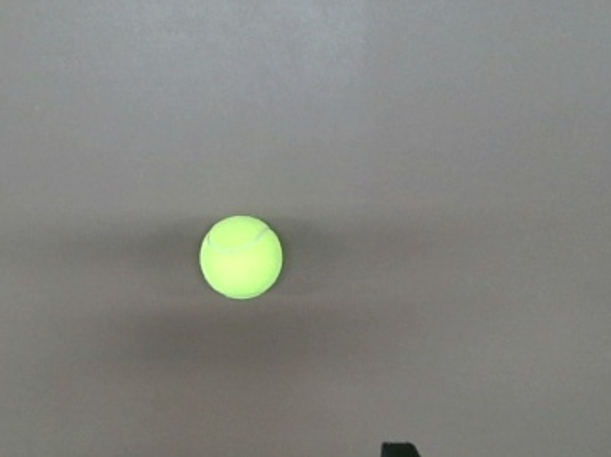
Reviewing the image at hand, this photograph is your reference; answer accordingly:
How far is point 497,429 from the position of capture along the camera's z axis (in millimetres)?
592

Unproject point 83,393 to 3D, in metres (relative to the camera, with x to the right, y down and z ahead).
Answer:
(-0.194, 0.145, 0.556)

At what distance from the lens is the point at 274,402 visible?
57.2 centimetres

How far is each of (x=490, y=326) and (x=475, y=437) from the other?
10.2 centimetres

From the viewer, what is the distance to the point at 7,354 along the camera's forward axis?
0.543m

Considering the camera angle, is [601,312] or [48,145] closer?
[48,145]

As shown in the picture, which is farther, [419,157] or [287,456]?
[287,456]

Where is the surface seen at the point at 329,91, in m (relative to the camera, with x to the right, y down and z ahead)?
(0.018, -0.108, 0.521)

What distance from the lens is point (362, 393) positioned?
57.6 centimetres

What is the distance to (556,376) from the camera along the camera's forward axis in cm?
58.7

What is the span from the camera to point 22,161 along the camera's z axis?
1.677 feet

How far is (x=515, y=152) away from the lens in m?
0.544

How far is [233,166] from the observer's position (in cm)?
52.7

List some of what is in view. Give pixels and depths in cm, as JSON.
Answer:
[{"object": "ball", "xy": [243, 257], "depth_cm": 48.6}]

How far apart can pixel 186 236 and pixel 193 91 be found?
4.67 inches

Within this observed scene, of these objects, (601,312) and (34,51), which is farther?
(601,312)

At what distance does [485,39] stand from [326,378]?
0.306m

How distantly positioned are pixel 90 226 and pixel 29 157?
7.5 centimetres
